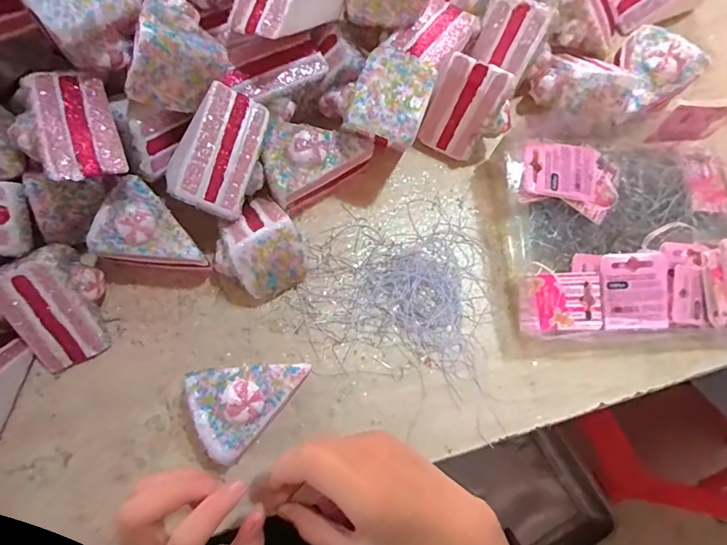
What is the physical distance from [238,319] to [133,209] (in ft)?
0.381

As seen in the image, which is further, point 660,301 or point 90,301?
point 660,301

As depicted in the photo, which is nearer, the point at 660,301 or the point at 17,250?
the point at 17,250

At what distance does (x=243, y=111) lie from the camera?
31.6 centimetres

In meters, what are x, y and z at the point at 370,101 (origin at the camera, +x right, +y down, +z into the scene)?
(0.004, -0.121, 0.316)

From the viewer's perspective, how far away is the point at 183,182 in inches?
11.80

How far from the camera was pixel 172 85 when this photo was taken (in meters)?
0.295

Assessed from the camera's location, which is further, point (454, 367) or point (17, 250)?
point (454, 367)

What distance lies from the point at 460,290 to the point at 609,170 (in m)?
0.159

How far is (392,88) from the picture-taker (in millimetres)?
318

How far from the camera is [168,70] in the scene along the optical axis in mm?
285

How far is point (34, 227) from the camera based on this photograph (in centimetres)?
30.4

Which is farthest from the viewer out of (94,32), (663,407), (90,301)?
(663,407)

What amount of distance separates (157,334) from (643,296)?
15.11 inches

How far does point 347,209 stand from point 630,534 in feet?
3.522

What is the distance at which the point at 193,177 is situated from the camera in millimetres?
301

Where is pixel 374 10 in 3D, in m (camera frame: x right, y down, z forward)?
(0.007, -0.195, 0.333)

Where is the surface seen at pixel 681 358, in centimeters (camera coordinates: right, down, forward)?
(25.6, 7.0, 39.1)

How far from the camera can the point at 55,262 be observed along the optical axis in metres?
0.292

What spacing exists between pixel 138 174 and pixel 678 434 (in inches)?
42.82

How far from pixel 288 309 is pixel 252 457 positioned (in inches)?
4.60

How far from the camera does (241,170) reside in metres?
0.321

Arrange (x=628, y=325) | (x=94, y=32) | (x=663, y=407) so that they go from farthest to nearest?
(x=663, y=407) > (x=628, y=325) > (x=94, y=32)
